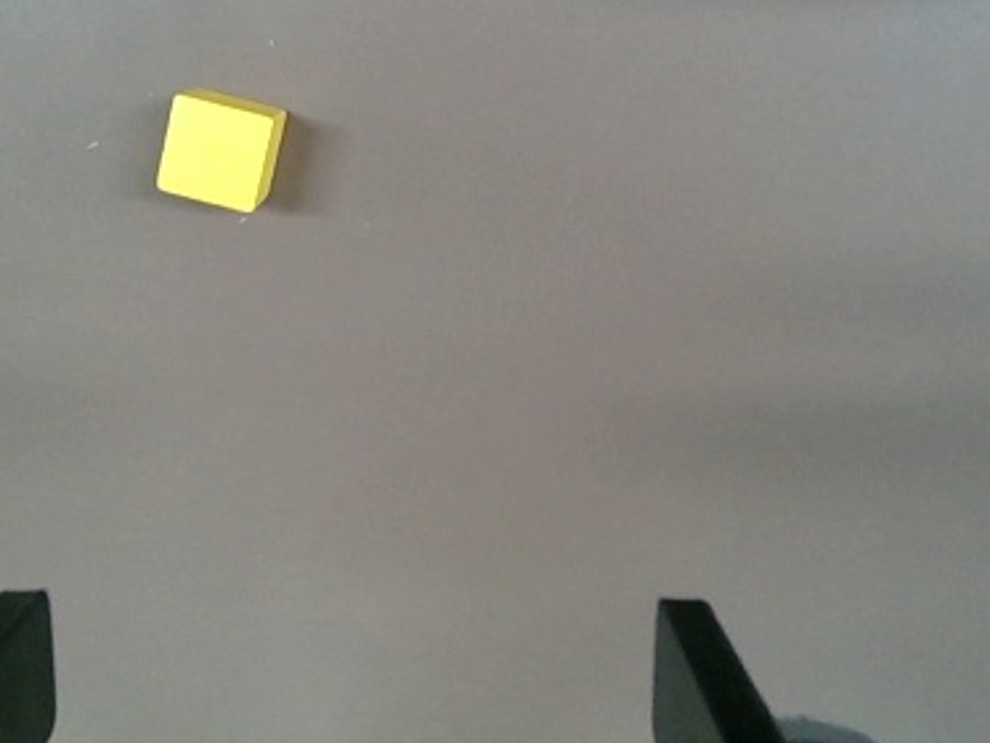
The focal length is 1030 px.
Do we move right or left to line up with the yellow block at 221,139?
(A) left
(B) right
(A) left
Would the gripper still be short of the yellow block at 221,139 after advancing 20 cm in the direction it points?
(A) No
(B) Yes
(B) Yes
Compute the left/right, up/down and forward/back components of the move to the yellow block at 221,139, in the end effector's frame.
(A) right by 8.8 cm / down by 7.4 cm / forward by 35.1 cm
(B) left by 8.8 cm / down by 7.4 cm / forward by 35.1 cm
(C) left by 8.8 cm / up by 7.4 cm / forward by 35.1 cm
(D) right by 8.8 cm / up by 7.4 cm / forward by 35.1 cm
(C) left by 8.8 cm / up by 7.4 cm / forward by 35.1 cm
